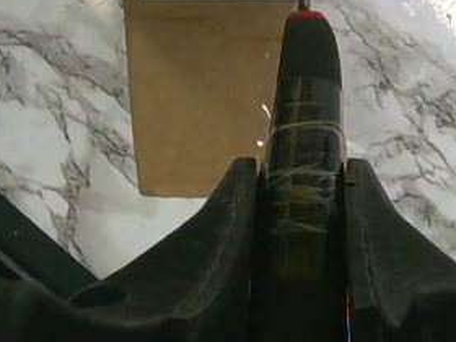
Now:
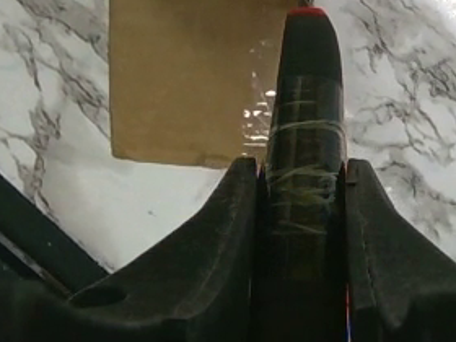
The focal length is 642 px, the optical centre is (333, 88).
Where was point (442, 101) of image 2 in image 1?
[448, 132]
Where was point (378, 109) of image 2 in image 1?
[388, 143]
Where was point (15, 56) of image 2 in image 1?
[46, 112]
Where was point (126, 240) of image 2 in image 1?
hidden
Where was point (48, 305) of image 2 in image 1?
on the gripper
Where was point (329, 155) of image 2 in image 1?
on the gripper
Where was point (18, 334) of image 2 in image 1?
on the gripper
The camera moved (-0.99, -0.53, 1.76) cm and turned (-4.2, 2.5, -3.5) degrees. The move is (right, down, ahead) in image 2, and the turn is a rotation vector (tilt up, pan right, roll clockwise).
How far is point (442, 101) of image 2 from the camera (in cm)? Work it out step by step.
Match in image 1: (448, 132)
Lens distortion: small
Without the rotation = (448, 132) rotated by (4.2, -2.5, 3.5) degrees = (418, 91)
Parallax in x = 418 - 442 = -24 px
Pixels from centre = 418 - 333 = 85 px
Depth = (focal length * move right - pixels from centre * move ahead) / parallax = (642 * (-0.99) - 85 * 1.76) / (-24) = (-635.58 - 149.6) / (-24) = -785.18 / (-24) = 32.7 cm
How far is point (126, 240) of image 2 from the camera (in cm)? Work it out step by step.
Match in image 1: hidden, so can't triangulate
Depth ~ 33.9 cm
